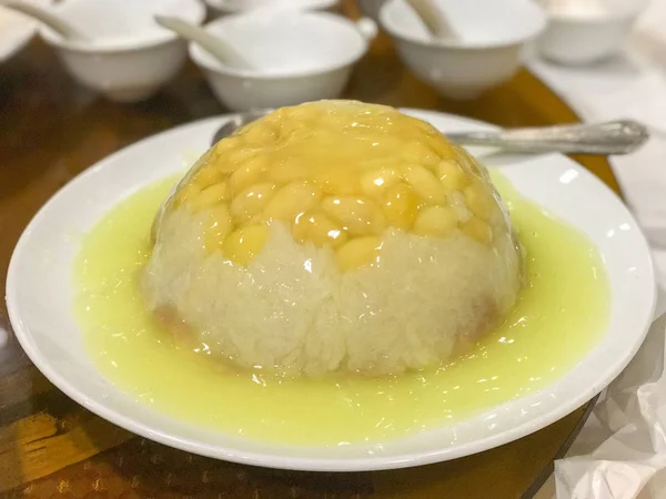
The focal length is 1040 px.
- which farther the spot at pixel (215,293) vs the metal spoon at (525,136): the metal spoon at (525,136)
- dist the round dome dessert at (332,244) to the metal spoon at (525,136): 19.8 cm
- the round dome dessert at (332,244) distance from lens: 45.0 cm
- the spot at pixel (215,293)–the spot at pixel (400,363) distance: 8.7 cm
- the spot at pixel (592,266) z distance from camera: 51.3 cm
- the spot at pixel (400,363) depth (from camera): 45.5 cm
